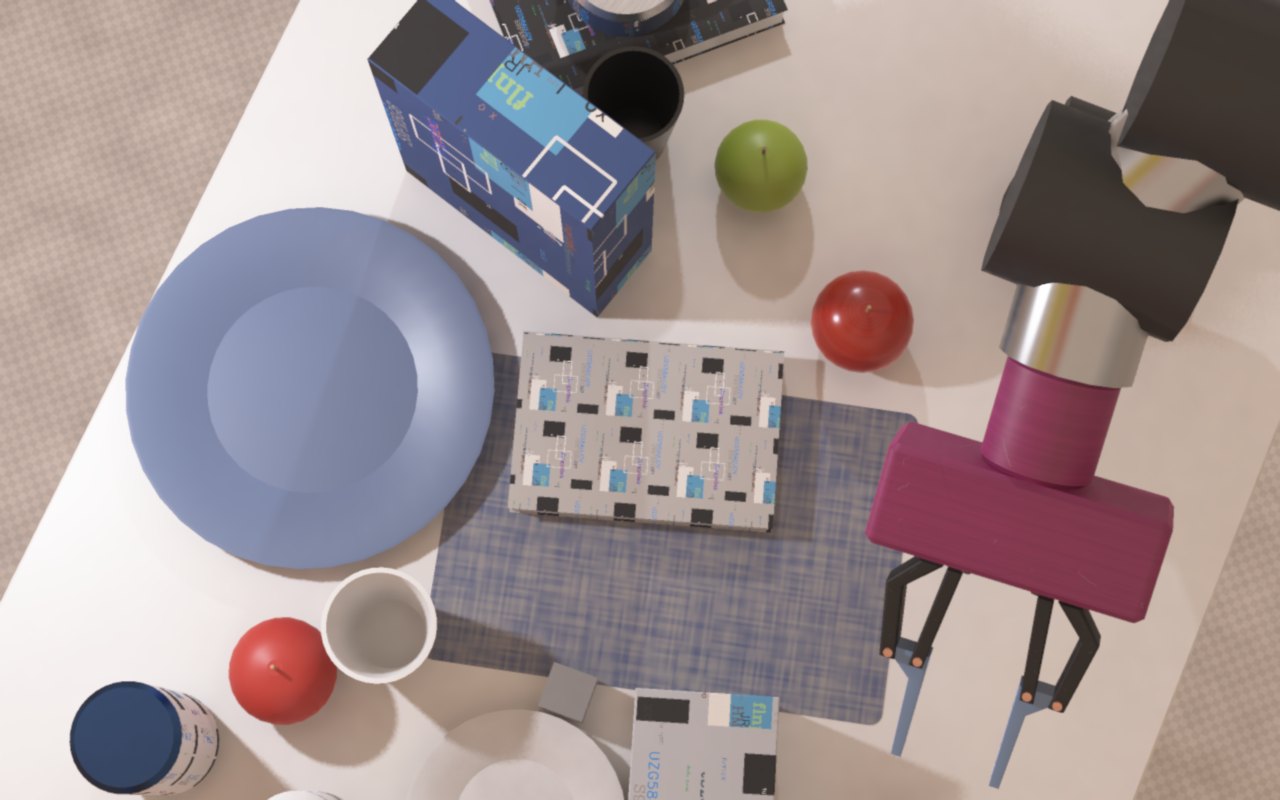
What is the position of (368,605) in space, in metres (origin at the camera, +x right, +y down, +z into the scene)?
(-0.175, 0.132, 1.341)

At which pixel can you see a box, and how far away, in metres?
(517, 150), 1.186 metres

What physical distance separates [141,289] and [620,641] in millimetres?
1189

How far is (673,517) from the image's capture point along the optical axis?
1.346 metres

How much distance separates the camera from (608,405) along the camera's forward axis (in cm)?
136.0

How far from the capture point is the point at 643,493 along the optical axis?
134.9 cm

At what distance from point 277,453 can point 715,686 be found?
325 millimetres

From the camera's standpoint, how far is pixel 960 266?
140.0 cm

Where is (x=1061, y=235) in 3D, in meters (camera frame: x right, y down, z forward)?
(0.188, -0.073, 0.927)

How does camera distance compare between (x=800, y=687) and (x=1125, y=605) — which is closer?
(x=1125, y=605)

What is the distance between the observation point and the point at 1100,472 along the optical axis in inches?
54.09

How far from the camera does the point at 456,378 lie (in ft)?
4.497

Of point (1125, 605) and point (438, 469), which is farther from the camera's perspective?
point (438, 469)

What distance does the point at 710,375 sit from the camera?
1.364 meters

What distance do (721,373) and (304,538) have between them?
0.956 feet

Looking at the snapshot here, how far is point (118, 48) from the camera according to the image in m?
2.419

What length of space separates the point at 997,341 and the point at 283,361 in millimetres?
475

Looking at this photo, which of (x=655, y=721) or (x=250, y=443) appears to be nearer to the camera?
(x=655, y=721)

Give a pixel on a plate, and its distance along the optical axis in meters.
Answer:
[309, 387], 1.377 meters
